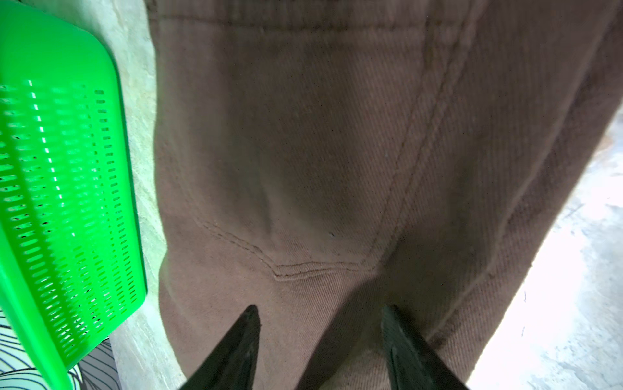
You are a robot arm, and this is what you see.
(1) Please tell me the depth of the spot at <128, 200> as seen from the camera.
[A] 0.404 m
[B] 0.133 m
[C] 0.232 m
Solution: C
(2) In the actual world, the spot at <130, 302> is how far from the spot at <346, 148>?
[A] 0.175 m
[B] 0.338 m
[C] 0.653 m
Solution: B
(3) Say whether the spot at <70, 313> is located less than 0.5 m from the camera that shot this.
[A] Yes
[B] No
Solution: A
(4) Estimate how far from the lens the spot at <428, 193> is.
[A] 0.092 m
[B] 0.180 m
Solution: A
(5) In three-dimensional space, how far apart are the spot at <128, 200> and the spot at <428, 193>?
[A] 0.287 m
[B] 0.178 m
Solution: A
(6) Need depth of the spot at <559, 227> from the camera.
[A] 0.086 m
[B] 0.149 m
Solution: A
